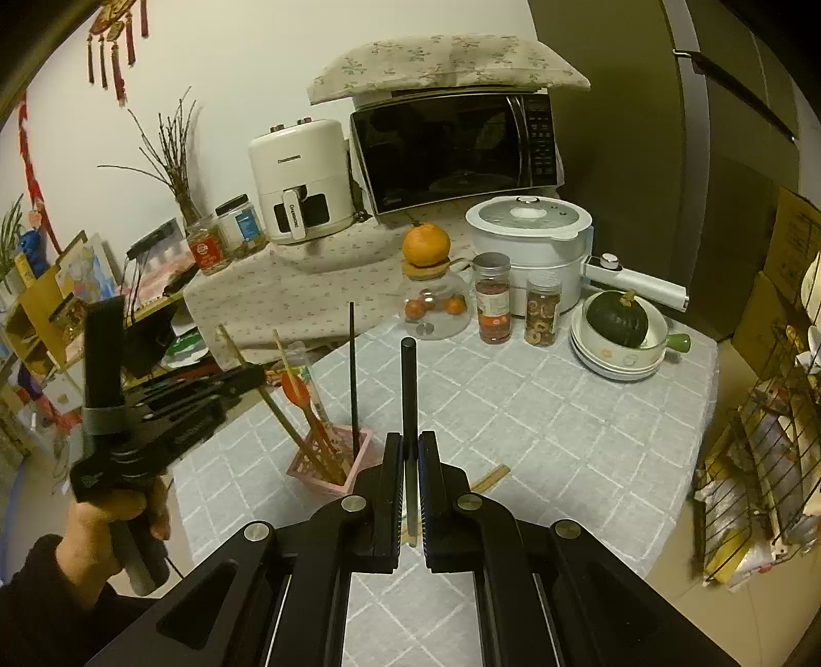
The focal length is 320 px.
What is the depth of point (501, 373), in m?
0.48
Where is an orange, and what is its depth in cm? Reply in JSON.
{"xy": [426, 246], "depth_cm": 48.2}
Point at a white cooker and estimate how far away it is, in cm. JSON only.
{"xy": [543, 232], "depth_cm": 43.2}
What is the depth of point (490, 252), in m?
0.47
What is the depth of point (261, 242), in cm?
70.4
